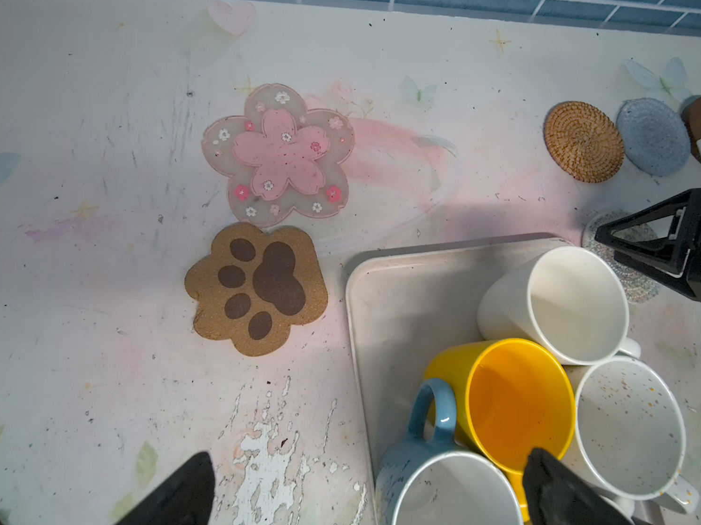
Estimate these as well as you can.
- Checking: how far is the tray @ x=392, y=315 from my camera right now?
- About 314 millimeters from the camera.
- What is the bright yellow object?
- A mug
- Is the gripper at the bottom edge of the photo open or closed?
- Open
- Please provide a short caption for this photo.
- Mugs and coasters on a worn surface
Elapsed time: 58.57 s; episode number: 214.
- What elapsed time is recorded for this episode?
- The recorded elapsed time is 58.57 s.
